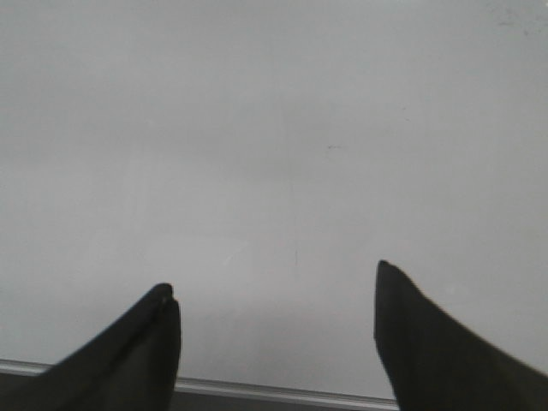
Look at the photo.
- Is the whiteboard at (238,153) less than 8 centimetres from where the fingers end? (yes/no)
= no
